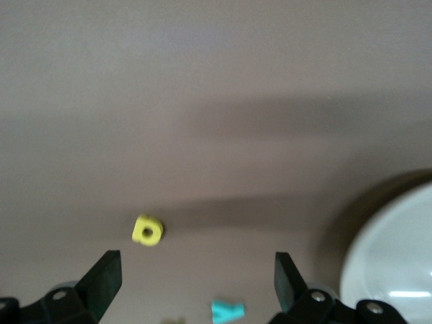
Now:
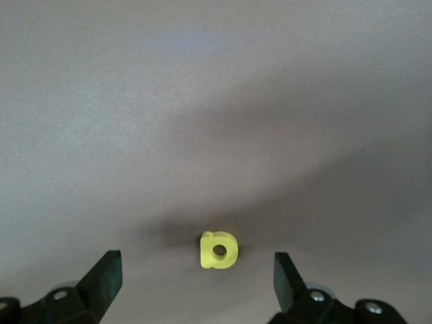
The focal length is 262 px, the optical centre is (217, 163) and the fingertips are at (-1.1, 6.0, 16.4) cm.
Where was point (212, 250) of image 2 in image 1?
[142, 231]
